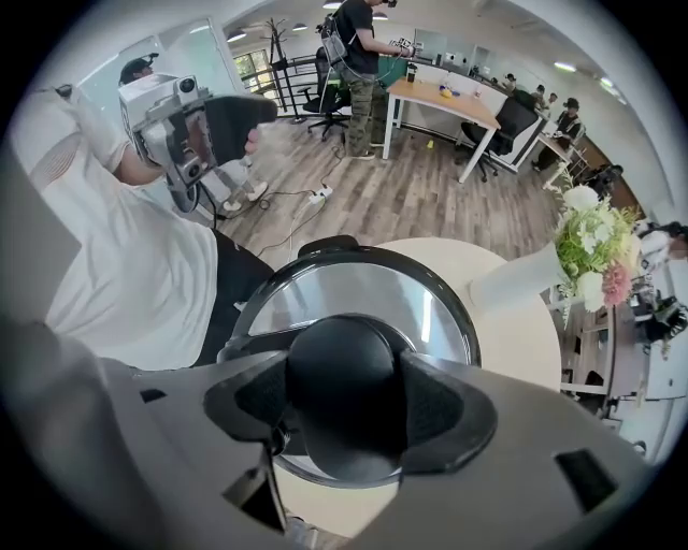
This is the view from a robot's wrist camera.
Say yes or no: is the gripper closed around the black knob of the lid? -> Yes, it appears to be.
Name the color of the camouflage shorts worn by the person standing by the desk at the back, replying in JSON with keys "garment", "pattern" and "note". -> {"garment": "long pants", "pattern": "green camouflage", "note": "The person is wearing long pants, not shorts."}
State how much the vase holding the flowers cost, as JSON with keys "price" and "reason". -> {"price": null, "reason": "The price of the vase can't be told from the photo."}
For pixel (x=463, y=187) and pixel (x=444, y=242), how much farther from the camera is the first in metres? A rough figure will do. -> 1.0 m
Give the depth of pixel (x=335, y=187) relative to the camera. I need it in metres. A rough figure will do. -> 1.5 m
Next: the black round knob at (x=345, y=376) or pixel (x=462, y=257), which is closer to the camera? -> The black round knob at (x=345, y=376)
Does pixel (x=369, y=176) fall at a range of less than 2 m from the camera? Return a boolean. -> True
